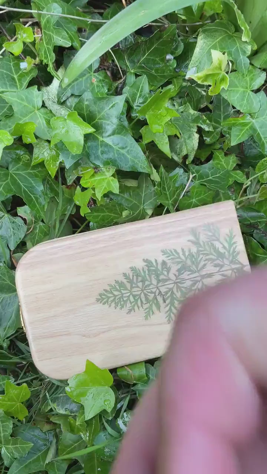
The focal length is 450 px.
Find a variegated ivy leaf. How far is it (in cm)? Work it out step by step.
Position in the image: (221, 44)
Endpoints: (194, 52), (249, 42)
Size in the image = √((249 − 194)² + (52 − 42)²) = 56 px
True size ≈ 3.8 cm
Depth = focal length × true size / size in the image = 450 × 3.8 / 56 = 30.5 cm
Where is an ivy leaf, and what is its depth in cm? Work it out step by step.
Position in the image: (110, 134)
Endpoints: (85, 92), (131, 170)
Size in the image = √((131 − 85)² + (170 − 92)²) = 91 px
True size ≈ 6.2 cm
Depth = focal length × true size / size in the image = 450 × 6.2 / 91 = 30.7 cm
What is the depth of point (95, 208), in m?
0.33
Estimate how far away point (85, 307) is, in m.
0.31
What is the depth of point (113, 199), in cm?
33.6
